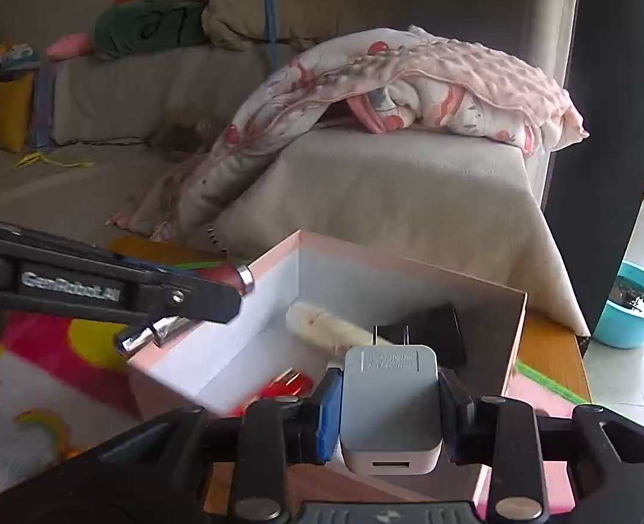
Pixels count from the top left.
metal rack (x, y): metal rack not found
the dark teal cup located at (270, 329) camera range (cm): dark teal cup not visible
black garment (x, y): no black garment in view
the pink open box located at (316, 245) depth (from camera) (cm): 37.0
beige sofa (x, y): (382, 189)
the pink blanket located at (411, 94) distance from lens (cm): 40.6
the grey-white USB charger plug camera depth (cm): 12.6
